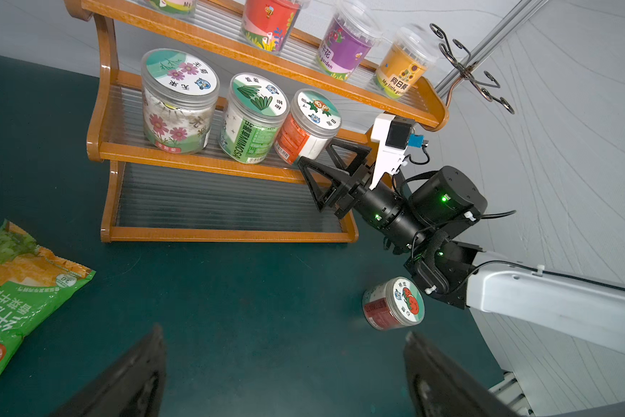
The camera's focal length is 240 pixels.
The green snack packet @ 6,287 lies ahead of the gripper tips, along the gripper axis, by 14 centimetres.
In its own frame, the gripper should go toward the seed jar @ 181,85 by 11 centimetres to the left and 8 centimetres up.
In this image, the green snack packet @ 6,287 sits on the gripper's left.
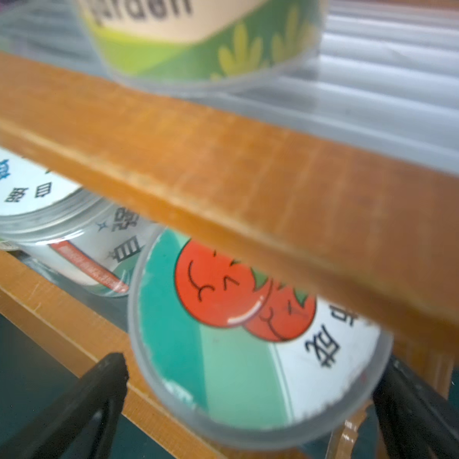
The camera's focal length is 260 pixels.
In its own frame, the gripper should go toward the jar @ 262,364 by 0 centimetres to the right and 3 centimetres up.
